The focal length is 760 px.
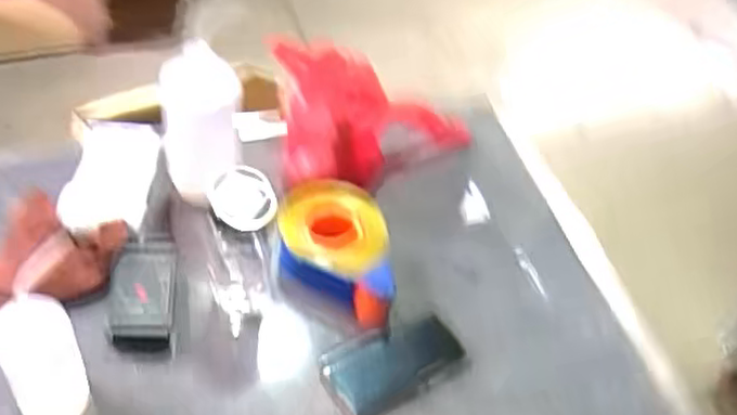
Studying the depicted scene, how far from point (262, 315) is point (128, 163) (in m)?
0.305

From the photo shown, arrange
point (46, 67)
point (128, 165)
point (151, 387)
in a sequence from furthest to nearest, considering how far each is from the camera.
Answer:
point (46, 67) > point (128, 165) > point (151, 387)

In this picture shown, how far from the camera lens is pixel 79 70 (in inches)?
66.29

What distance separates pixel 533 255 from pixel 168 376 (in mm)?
458

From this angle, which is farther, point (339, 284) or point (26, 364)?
point (339, 284)

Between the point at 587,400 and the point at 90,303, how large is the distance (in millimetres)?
552

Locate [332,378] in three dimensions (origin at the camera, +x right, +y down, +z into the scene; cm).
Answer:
(-4.2, 18.7, 82.7)

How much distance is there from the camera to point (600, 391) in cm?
84.5

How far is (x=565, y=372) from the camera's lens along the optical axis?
33.68 inches

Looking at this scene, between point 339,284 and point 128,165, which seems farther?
point 128,165

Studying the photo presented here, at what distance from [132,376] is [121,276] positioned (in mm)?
115

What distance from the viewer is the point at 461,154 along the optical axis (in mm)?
1074

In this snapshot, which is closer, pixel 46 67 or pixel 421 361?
pixel 421 361

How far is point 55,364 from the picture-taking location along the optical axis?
702 millimetres

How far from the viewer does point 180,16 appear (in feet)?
5.771

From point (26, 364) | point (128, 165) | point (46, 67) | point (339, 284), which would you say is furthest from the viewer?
point (46, 67)

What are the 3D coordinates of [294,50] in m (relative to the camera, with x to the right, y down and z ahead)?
(-0.100, -0.204, 0.984)

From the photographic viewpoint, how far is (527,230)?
95.8 centimetres

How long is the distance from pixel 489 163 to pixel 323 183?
249 mm

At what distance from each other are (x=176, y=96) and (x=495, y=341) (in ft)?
1.635

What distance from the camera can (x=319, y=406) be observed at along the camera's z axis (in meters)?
0.805

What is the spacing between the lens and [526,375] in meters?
0.850

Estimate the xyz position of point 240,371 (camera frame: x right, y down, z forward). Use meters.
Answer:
(-0.143, 0.180, 0.818)
